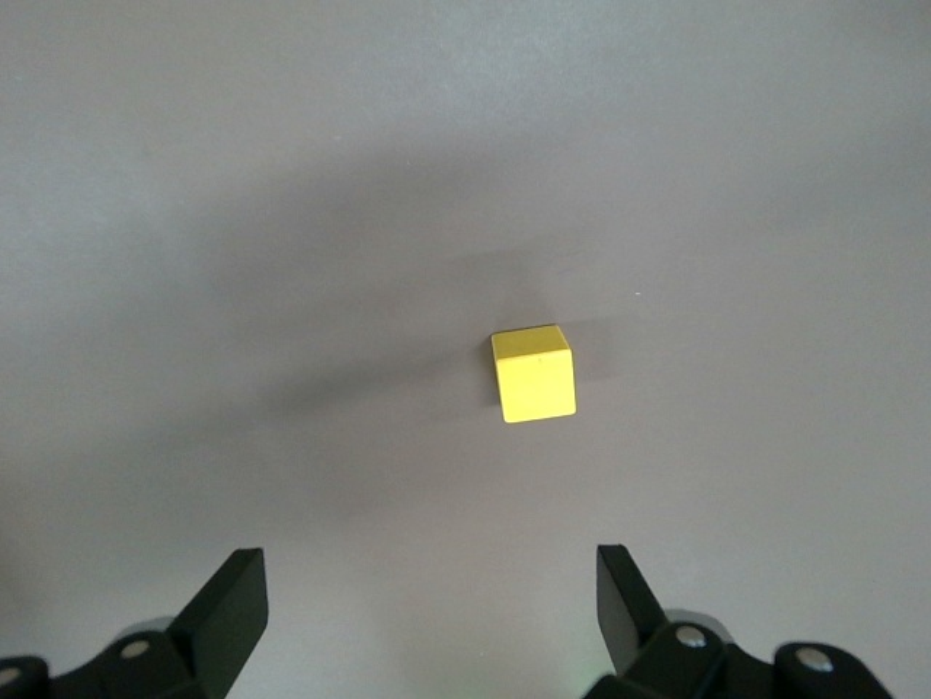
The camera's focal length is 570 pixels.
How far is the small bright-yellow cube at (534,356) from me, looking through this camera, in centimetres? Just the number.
37.0
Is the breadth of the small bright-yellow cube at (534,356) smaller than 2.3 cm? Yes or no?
no
